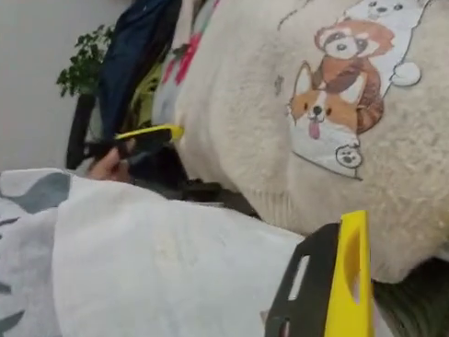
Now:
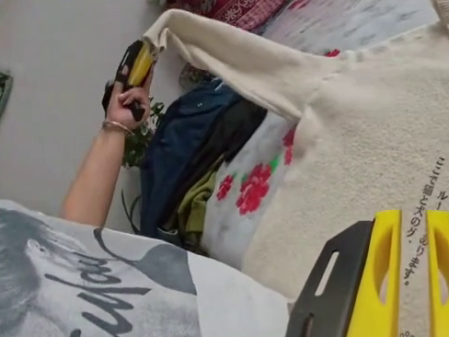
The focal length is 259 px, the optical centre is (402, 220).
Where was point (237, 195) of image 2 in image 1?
[177, 71]
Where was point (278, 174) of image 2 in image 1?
[209, 31]
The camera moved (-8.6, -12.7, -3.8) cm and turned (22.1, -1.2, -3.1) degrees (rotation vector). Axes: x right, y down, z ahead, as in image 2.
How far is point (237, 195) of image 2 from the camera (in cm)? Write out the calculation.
In image 1: (177, 71)
Lens distortion: too large to triangulate
Depth by eye ≈ 52.9 cm
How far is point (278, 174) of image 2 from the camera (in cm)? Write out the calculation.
In image 1: (209, 31)
Lens distortion: too large to triangulate
Depth by eye ≈ 47.9 cm
